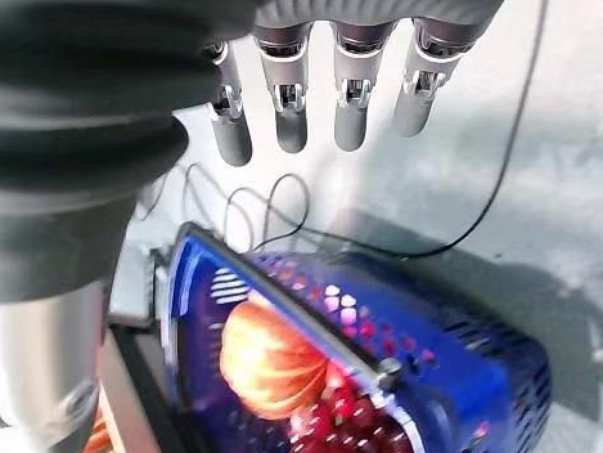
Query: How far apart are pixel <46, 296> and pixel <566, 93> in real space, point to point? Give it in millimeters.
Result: ~607mm.
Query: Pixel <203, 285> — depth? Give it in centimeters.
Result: ~58.4cm.
